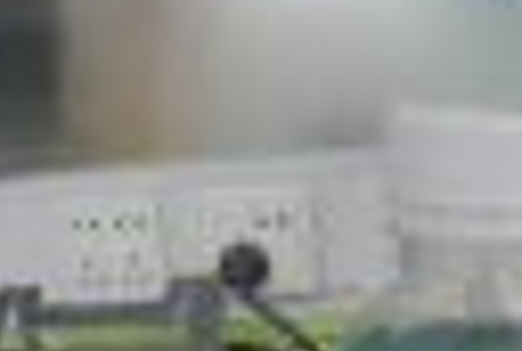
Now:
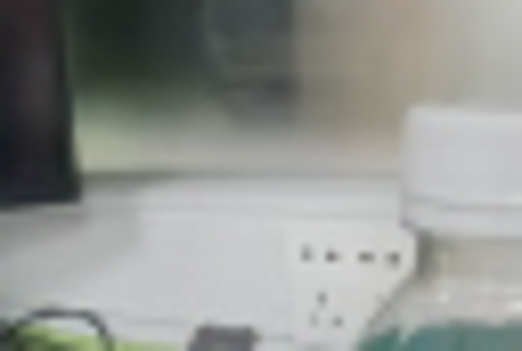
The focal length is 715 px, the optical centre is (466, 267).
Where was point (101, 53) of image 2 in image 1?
out of view
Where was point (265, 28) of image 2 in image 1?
[38, 50]
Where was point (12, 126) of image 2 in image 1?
out of view
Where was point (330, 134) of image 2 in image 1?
[89, 131]
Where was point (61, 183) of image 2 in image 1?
out of view
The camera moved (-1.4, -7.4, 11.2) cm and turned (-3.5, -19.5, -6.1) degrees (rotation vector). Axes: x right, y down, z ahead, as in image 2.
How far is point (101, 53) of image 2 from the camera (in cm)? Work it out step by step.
Same point in image 1: out of view, so can't triangulate
Estimated depth ≈ 43.2 cm
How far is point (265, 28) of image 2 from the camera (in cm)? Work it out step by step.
Same point in image 1: (38, 50)
Lens distortion: too large to triangulate
Estimated depth ≈ 41.0 cm
